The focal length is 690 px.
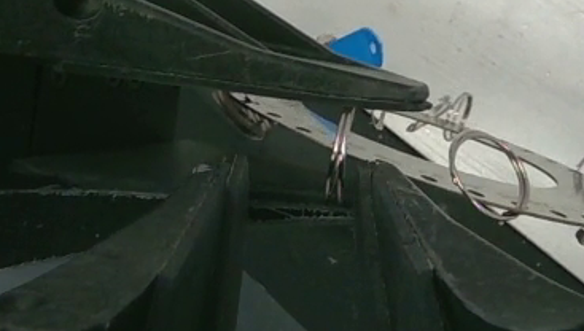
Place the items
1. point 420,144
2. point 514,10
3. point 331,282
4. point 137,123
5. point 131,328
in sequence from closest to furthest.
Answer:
point 131,328 < point 137,123 < point 514,10 < point 420,144 < point 331,282

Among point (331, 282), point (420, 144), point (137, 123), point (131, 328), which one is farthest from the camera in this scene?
point (331, 282)

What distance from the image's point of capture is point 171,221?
10.5cm

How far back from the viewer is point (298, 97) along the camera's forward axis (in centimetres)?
15.2

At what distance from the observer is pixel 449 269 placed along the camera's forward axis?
8.5 cm

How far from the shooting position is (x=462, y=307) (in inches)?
2.74

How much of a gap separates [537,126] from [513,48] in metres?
0.04

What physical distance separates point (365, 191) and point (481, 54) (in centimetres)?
27.3

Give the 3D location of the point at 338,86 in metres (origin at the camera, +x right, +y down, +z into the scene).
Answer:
(0.010, -0.018, 0.152)

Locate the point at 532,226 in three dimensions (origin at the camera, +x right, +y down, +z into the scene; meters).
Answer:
(0.133, 0.033, 0.382)

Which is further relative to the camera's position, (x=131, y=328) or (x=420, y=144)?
(x=420, y=144)

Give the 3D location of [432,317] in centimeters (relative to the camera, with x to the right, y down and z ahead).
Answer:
(1.4, 1.5, 7.1)

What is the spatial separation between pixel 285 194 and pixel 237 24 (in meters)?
0.06

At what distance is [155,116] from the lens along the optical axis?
7.36 inches

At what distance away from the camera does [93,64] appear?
0.14 meters

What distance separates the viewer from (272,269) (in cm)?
45.1

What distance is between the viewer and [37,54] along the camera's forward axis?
0.447ft

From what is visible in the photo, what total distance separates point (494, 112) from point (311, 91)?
0.26 m

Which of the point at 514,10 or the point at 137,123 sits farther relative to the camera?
the point at 514,10

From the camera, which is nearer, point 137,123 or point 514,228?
point 137,123

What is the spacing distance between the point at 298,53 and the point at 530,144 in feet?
0.79

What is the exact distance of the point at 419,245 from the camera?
0.09m

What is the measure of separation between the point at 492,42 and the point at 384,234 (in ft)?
0.99
